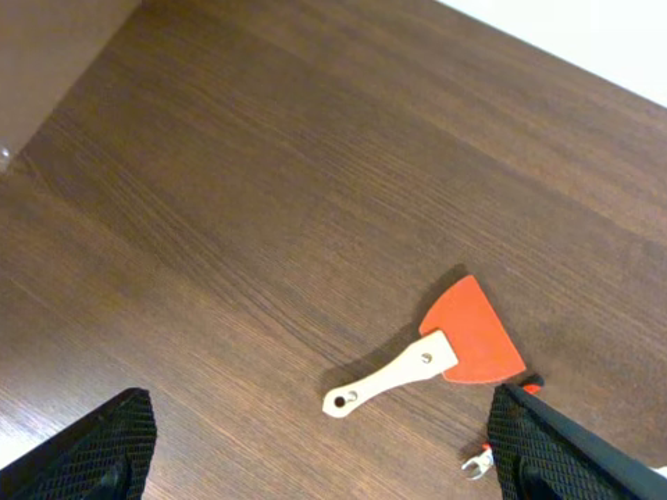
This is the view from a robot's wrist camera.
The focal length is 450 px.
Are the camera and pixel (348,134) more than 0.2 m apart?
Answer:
Yes
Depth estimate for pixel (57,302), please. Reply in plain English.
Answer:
The distance between the lens and pixel (57,302) is 0.450 m.
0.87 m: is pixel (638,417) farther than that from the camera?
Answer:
No
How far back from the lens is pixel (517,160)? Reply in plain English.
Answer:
The picture puts pixel (517,160) at a depth of 0.478 m.
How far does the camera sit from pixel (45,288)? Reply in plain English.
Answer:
The camera sees pixel (45,288) at a depth of 0.454 m.
